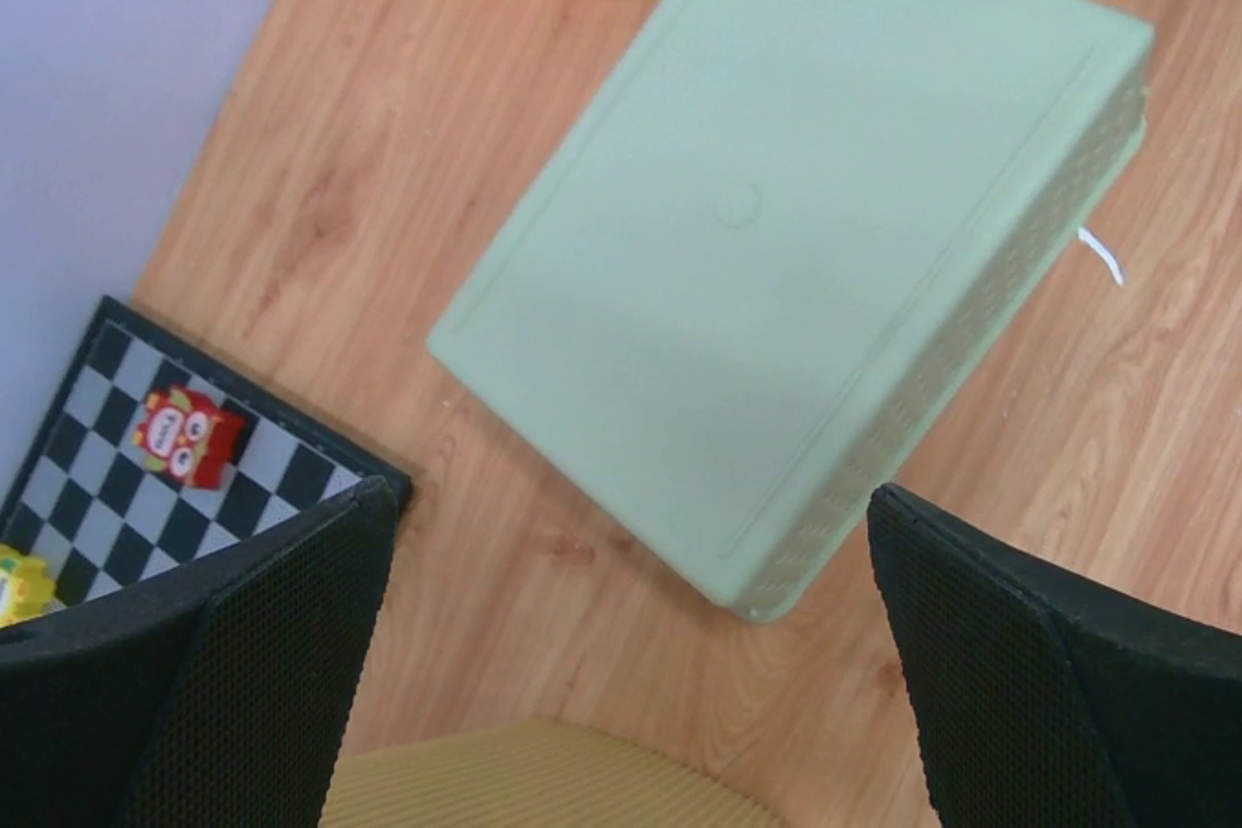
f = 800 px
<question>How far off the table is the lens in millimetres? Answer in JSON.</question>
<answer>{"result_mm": 383}</answer>
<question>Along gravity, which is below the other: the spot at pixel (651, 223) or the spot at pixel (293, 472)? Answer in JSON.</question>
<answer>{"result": "spot at pixel (293, 472)"}</answer>
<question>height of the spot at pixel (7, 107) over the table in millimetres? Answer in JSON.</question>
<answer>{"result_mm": 119}</answer>
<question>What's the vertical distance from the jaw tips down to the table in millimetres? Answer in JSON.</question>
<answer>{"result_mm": 244}</answer>
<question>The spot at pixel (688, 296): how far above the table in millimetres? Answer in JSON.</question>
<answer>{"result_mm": 83}</answer>
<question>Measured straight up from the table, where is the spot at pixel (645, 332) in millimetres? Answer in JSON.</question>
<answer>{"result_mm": 83}</answer>
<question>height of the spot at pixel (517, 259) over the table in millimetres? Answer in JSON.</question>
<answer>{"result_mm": 83}</answer>
